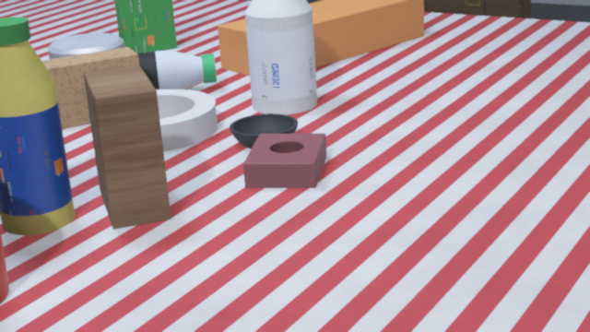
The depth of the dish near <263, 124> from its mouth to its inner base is 1.3 cm.
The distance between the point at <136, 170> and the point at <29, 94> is 9.1 cm.
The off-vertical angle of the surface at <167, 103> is 0°.
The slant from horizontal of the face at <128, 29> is 90°.
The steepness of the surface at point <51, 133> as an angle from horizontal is 90°.
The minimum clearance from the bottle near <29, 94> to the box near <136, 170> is 2.3 cm.
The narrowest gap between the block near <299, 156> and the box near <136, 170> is 6.5 cm.
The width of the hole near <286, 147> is 2.8 cm.
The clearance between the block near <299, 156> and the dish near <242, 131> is 0.6 cm.
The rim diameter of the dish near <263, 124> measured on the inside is 5.4 cm.
